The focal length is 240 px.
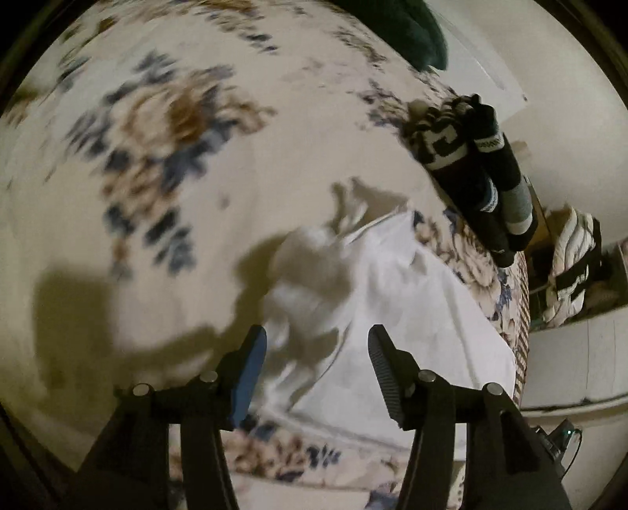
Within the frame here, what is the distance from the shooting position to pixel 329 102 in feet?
0.827

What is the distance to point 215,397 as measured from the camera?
0.066m

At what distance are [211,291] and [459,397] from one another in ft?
0.469

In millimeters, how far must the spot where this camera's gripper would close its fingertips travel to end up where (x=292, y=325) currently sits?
25

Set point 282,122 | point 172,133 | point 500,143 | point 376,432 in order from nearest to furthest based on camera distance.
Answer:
point 172,133 < point 376,432 < point 282,122 < point 500,143

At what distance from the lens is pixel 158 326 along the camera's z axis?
4.69 inches

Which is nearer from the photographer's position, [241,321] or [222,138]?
[241,321]

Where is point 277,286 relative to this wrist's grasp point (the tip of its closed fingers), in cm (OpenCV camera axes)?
(-2.5, -2.0, 2.5)

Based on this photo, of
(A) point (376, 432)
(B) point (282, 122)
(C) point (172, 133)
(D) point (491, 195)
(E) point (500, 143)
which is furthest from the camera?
(D) point (491, 195)

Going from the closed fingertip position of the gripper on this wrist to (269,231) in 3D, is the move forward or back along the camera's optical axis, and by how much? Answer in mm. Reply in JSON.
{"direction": "forward", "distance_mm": 40}

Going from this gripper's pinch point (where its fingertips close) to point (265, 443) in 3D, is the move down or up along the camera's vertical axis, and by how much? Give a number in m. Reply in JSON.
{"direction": "down", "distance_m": 0.087}

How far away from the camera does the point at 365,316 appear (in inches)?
7.23

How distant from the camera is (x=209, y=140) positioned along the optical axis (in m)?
0.161

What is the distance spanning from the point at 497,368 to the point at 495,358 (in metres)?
0.023

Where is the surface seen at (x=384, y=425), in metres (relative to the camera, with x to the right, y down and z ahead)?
(0.061, 0.144, 0.175)

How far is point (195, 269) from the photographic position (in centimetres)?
13.9

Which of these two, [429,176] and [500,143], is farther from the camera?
[429,176]

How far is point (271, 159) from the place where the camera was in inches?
7.34

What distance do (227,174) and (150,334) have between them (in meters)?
0.125

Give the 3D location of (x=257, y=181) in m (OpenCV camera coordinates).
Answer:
(-0.045, -0.066, 0.175)

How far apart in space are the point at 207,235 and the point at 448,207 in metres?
0.335

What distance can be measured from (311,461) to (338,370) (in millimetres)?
80

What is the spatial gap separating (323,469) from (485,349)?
11.49 inches

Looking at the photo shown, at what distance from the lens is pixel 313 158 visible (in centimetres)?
21.1

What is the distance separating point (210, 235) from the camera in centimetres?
14.8

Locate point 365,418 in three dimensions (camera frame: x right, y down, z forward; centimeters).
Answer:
(4.1, 12.9, 16.8)

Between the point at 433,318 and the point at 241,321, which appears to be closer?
the point at 241,321
